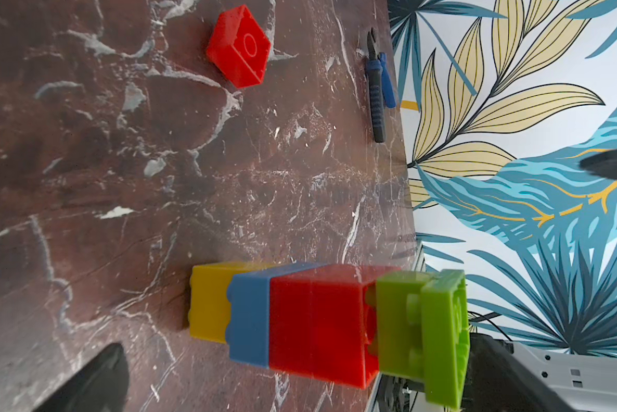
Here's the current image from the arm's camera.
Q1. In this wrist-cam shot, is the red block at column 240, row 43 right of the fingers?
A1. no

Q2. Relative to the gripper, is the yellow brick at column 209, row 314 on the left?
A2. yes

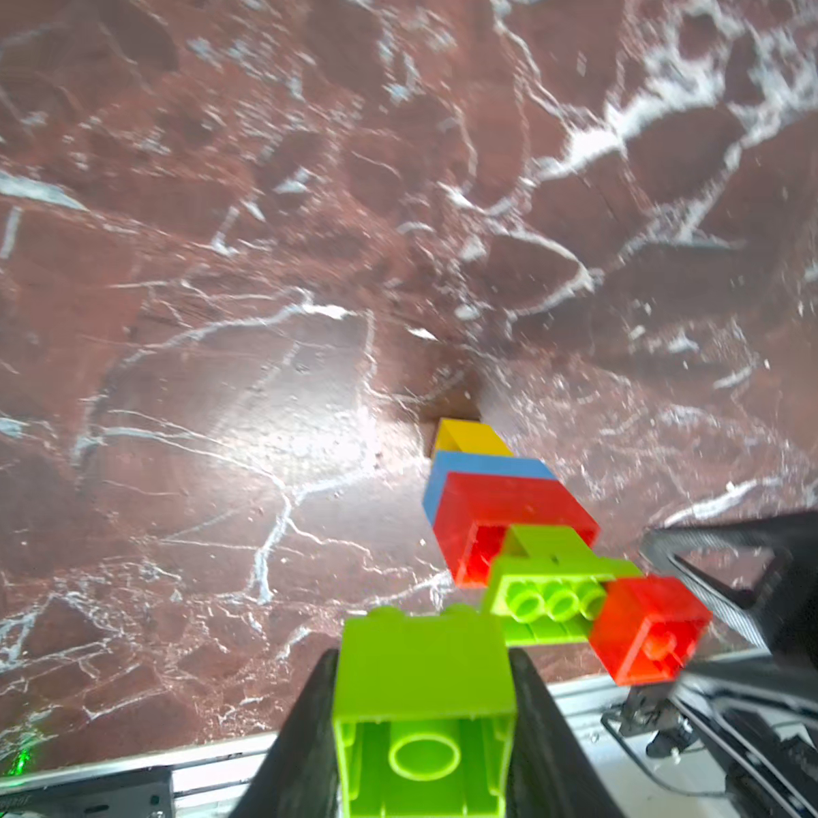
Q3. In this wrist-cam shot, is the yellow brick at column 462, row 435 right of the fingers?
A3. yes

